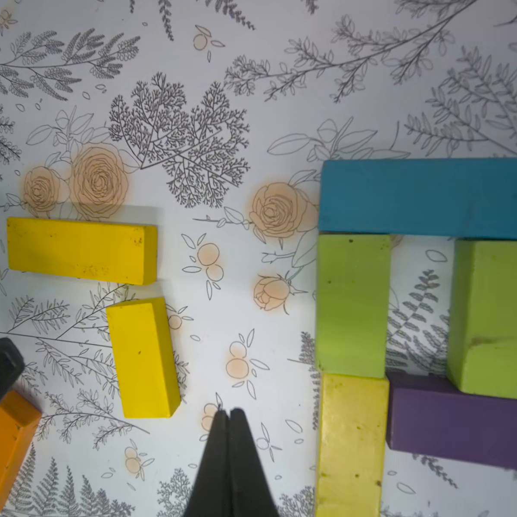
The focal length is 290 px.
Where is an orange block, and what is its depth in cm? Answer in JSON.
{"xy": [10, 428], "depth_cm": 18.5}
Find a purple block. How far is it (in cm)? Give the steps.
Location: (443, 422)
Edge pixels: (464, 460), (474, 395)
Apparent span = √((474 − 464)² + (460 − 395)²) = 66 px
Physical span ≈ 2.8 cm
Depth = focal length × physical span / apparent span = 290 × 2.8 / 66 = 12.3 cm
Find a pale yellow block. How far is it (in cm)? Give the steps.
Location: (101, 252)
Edge pixels: (80, 277), (83, 222)
Apparent span = √((83 − 80)² + (277 − 222)²) = 55 px
Physical span ≈ 2.9 cm
Depth = focal length × physical span / apparent span = 290 × 2.9 / 55 = 15.3 cm
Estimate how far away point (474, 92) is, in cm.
12.4
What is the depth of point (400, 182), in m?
0.121
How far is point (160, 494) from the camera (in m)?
0.180
